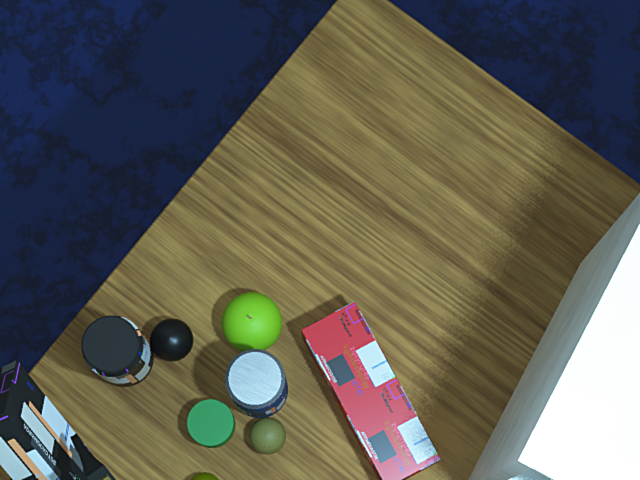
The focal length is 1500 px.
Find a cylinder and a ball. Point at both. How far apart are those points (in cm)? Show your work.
Cylinder: at (211, 423), depth ≈ 172.7 cm
Ball: at (267, 435), depth ≈ 171.6 cm
Difference across the image ≈ 6.6 cm
Depth difference = 172.7 - 171.6 = 1.1 cm
Distance = √(difference across the image² + depth difference²) = √(6.6² + 1.1²) = 6.7 cm
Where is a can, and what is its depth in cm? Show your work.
Pixel: (257, 383)
Opposite edges: (228, 390), (285, 376)
Size in pixels = √((285 - 228)² + (390 - 376)²) = 59 px
Actual size ≈ 6.5 cm
Depth = focal length · actual size / size in pixels = 1500 · 6.5 / 59 = 165.3 cm
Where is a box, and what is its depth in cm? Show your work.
Pixel: (369, 395)
Opposite edges: (341, 411), (397, 380)
Size in pixels = √((397 - 341)² + (411 - 380)²) = 64 px
Actual size ≈ 7.1 cm
Depth = focal length · actual size / size in pixels = 1500 · 7.1 / 64 = 166.4 cm
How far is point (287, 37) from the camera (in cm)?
257.5
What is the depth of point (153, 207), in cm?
251.5
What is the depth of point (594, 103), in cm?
254.6
